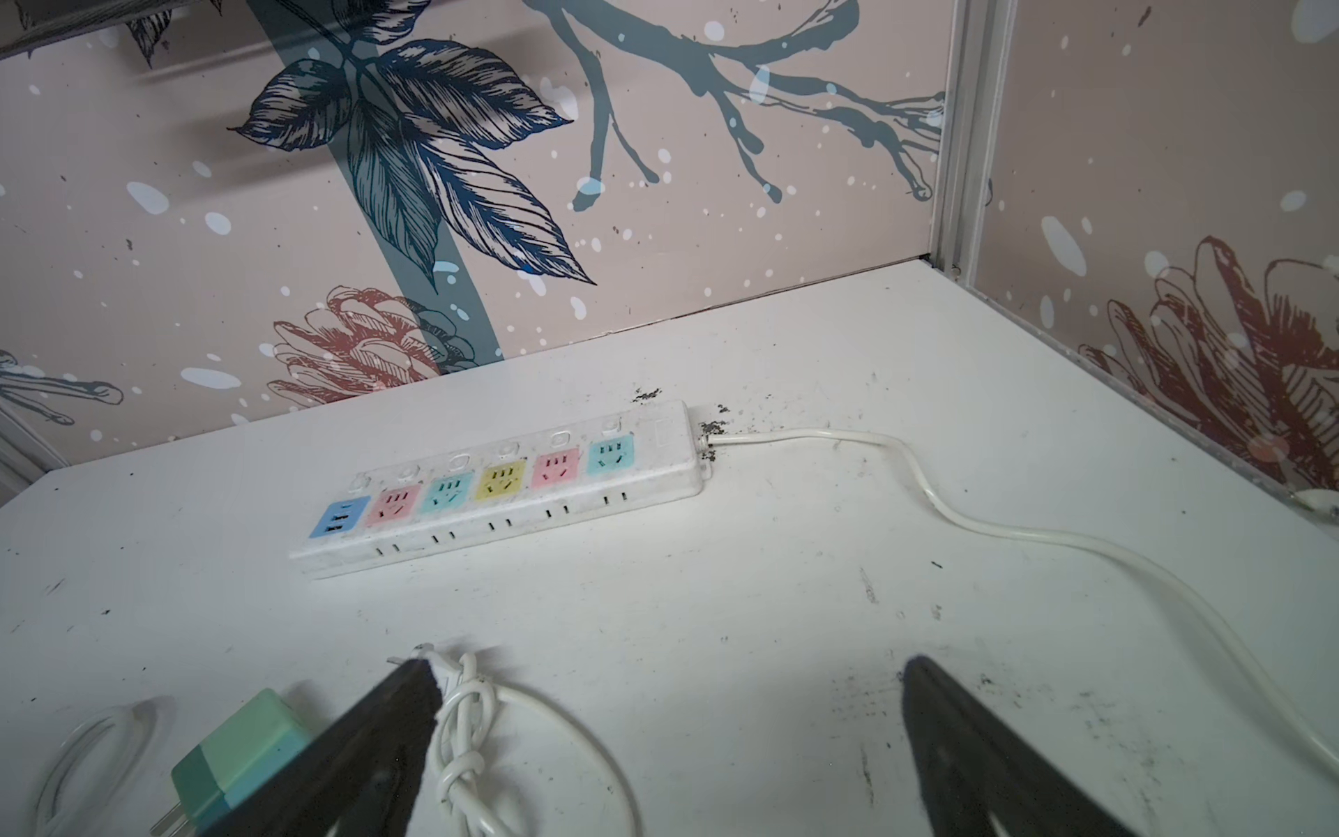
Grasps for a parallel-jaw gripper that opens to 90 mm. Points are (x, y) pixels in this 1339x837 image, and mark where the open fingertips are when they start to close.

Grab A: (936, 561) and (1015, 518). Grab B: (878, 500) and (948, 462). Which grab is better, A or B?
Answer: B

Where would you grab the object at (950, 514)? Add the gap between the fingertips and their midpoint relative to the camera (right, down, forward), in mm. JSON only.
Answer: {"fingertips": [[888, 489], [935, 469]], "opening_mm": 35, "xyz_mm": [158, 41, 304]}

